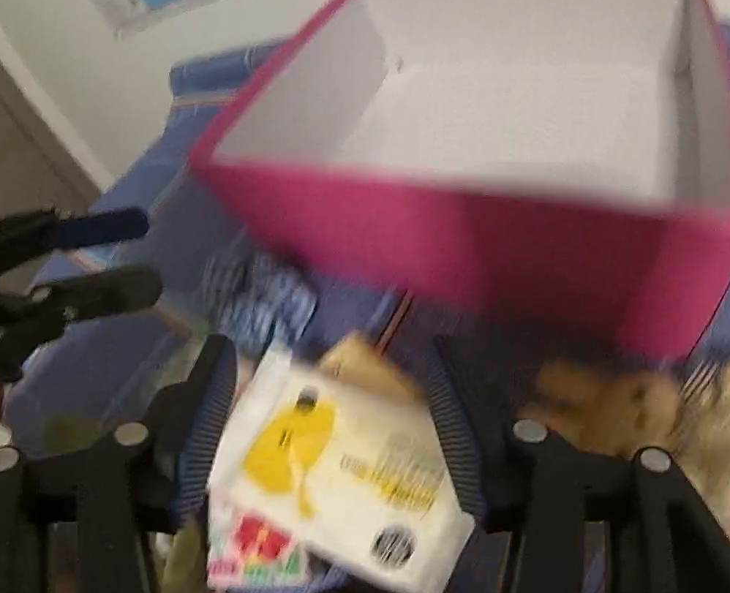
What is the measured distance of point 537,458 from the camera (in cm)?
7.9

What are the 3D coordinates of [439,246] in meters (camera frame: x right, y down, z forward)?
(0.034, -0.022, 0.207)

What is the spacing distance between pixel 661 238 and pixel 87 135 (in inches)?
60.24

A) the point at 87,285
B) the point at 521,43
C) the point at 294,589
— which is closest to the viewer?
the point at 87,285

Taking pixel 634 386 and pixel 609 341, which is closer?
pixel 634 386

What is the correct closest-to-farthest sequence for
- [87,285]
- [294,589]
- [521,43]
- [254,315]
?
[87,285]
[294,589]
[254,315]
[521,43]

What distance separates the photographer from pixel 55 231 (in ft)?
0.681

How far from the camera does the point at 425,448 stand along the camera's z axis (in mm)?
189

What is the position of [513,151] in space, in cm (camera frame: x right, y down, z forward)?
(10.7, -10.0, 29.9)

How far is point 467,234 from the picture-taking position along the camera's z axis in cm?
18.6

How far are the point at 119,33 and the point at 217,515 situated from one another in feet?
2.646

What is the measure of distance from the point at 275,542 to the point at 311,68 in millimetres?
324

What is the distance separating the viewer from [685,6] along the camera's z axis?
8.23 inches

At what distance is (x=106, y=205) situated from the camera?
20.47 inches

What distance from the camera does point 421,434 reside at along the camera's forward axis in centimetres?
19.3

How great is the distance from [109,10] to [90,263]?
492 mm

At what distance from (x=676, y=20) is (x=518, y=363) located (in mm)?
271

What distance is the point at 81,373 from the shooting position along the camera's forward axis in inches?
13.44

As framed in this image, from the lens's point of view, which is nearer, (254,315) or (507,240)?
(507,240)

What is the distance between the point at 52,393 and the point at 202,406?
13.72 inches

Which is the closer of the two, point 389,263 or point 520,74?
point 389,263

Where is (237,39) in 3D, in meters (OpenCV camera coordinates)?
(-0.169, -0.342, 0.518)

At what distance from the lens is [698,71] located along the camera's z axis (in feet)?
0.695
